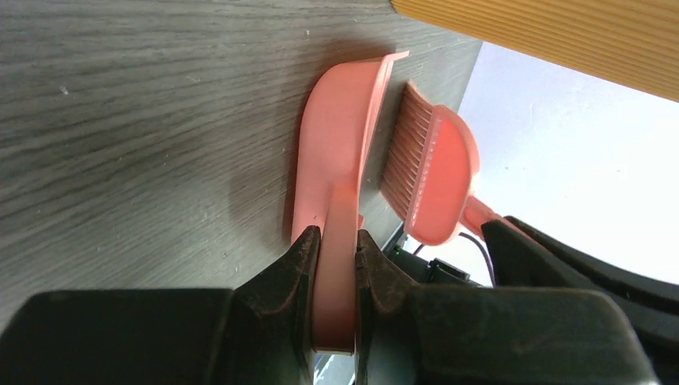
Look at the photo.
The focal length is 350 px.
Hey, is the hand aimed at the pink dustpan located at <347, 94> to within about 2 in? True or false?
True.

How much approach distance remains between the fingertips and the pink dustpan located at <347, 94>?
The forward offset of the pink dustpan located at <347, 94> from the gripper's fingertips along the gripper's pointing direction is 5.0 cm.

